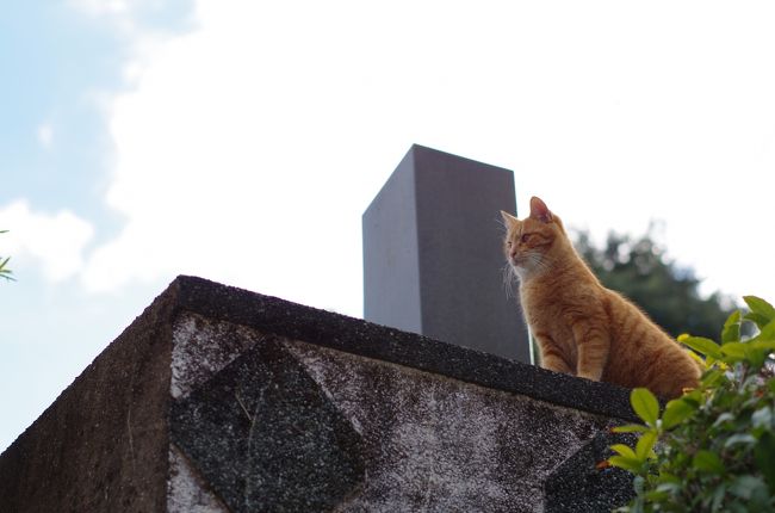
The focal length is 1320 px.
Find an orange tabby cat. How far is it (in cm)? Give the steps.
Location: (587, 314)
Opposite edges: (503, 218), (677, 395)
Size in the image = √((677 − 503)² + (395 − 218)²) = 248 px
True size ≈ 40.0 cm
Depth = focal length × true size / size in the image = 1320 × 40.0 / 248 = 212.9 cm
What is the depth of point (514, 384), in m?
1.512
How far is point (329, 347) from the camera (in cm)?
144.1
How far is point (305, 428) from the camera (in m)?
1.393
